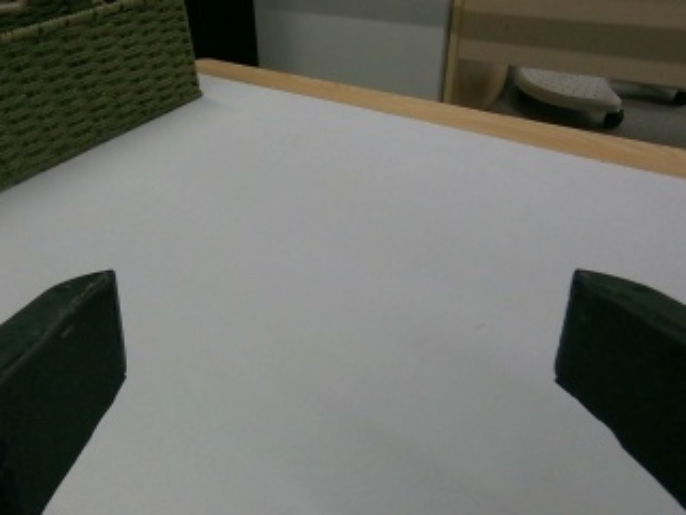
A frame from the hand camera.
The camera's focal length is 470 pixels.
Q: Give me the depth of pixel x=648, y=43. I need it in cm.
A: Roughly 123.1 centimeters from the viewpoint.
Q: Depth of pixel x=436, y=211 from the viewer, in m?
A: 0.353 meters from the camera.
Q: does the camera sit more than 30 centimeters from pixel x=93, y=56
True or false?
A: True.
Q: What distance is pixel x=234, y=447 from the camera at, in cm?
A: Somewhere near 21.3 centimeters.
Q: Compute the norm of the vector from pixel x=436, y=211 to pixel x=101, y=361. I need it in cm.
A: They're about 30.1 centimeters apart.
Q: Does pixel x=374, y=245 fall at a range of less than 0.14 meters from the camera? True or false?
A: False.
